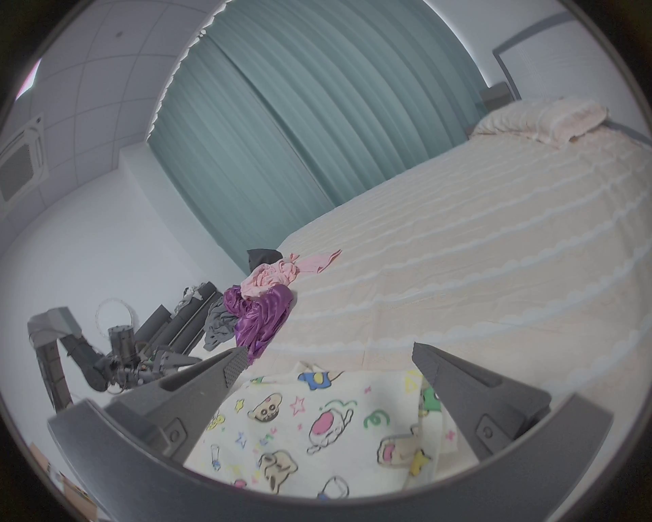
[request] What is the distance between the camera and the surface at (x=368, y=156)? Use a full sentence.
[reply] In camera coordinates, the surface at (x=368, y=156) has a depth of 1.212 m.
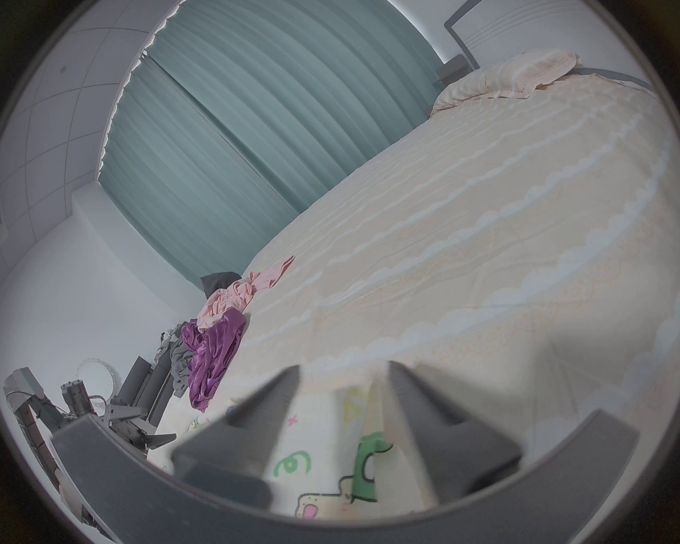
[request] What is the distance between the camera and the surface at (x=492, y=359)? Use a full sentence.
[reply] In camera coordinates, the surface at (x=492, y=359) has a depth of 0.073 m.
